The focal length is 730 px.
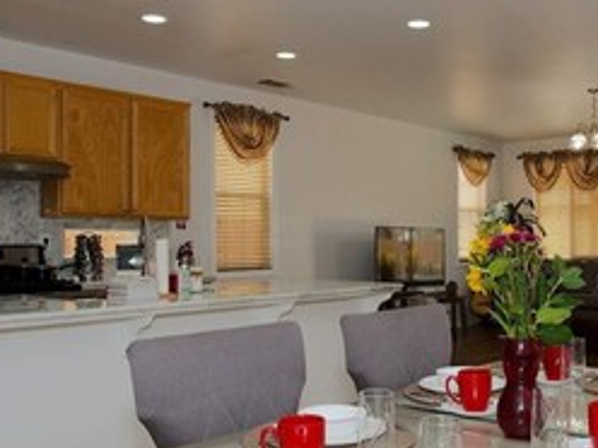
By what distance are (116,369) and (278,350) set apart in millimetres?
1618

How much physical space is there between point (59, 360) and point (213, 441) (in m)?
1.83

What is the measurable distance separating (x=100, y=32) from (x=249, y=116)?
182 cm

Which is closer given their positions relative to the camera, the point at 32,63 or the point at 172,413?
the point at 172,413

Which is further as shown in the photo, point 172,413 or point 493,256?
point 172,413

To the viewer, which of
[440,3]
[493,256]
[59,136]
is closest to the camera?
[493,256]

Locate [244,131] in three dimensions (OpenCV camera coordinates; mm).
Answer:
(-450, -844, 6868)

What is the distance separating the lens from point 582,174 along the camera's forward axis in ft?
29.9

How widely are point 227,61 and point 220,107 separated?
2.57ft

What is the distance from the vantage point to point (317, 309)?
4.13 meters

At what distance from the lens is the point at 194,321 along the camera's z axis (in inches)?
143

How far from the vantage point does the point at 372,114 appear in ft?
26.6

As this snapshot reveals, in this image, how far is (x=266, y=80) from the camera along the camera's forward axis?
21.8 ft

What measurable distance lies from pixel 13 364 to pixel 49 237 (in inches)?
114

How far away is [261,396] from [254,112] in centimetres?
521

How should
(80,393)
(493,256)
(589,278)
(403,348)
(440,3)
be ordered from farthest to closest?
(589,278), (440,3), (80,393), (403,348), (493,256)

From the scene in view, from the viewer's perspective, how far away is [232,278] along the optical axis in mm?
6799

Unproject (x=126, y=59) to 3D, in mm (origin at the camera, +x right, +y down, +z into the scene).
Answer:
(-1306, -1298, 6110)

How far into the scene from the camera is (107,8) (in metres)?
4.75

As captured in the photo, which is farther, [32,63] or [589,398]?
[32,63]

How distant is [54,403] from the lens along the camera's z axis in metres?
3.20

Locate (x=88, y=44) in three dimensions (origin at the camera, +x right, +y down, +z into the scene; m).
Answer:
(-1.48, -1.30, 5.69)

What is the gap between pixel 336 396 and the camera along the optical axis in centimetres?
421
